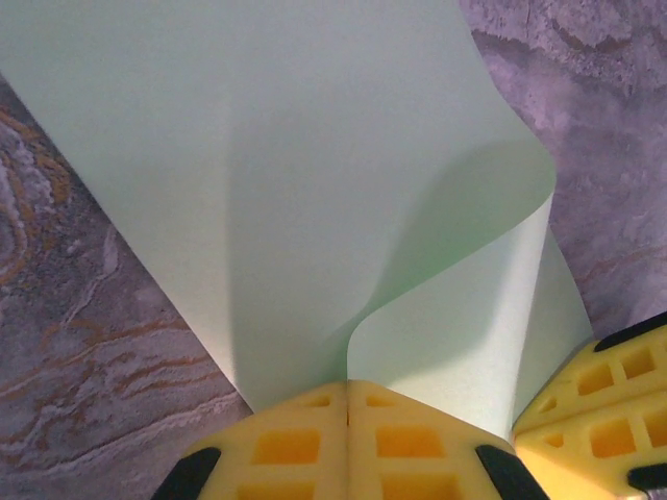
[INFO] pixel 152,422 depth (from camera): 7.7 cm
[INFO] depth reading for pixel 514,141: 11.5 cm
[INFO] depth at pixel 165,210: 7.6 cm
[INFO] pixel 94,49 depth from viewpoint: 7.1 cm
[INFO] pixel 376,47 vs pixel 21,443 closest: pixel 21,443
[INFO] measured depth of pixel 405,419: 7.2 cm
